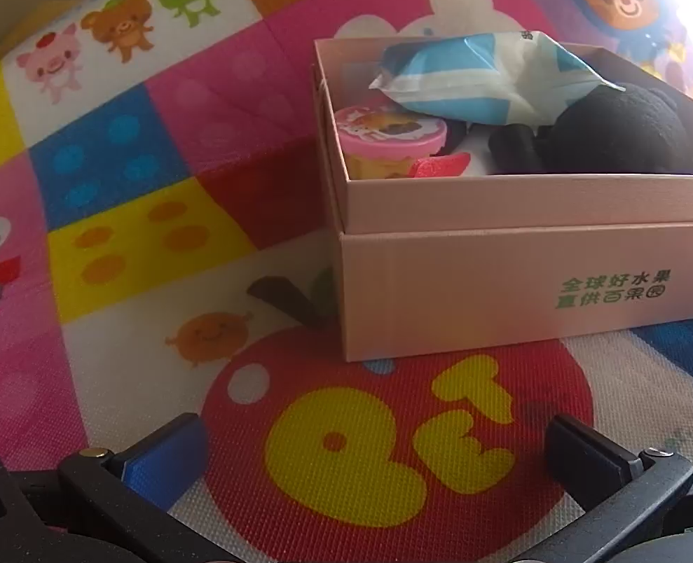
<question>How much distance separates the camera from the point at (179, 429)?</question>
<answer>12.3 cm</answer>
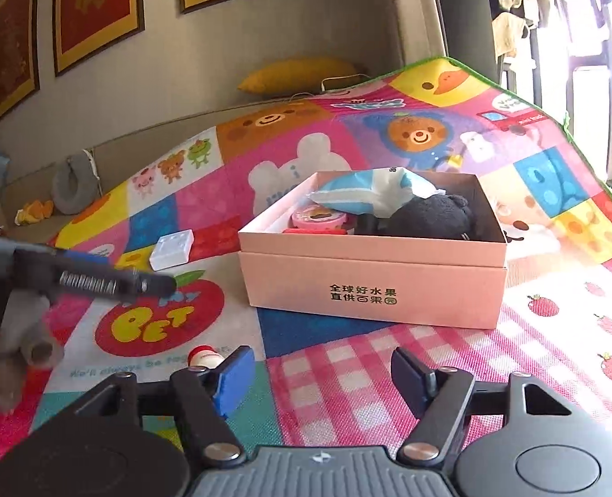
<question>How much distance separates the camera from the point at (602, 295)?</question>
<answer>22.9 cm</answer>
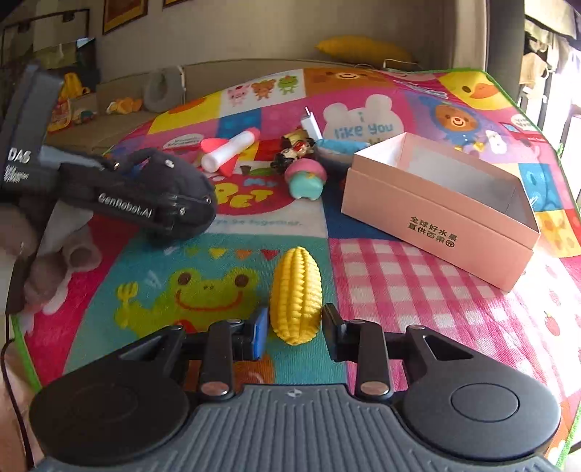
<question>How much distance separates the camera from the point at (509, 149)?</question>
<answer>36.1 cm</answer>
